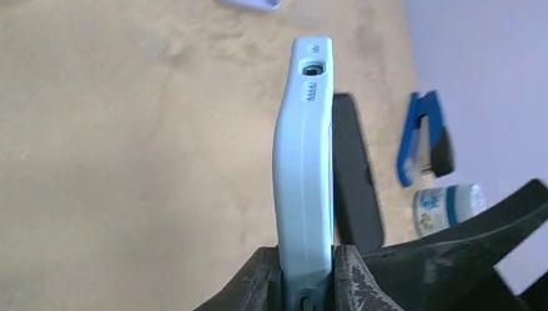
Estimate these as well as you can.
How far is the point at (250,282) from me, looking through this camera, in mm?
111 millimeters

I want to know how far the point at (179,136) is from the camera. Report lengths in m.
0.322 meters

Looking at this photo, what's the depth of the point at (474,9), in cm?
70.1 centimeters

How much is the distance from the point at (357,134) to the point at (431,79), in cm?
29.1 centimeters

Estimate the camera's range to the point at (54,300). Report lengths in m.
0.240 meters

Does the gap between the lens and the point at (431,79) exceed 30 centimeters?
yep

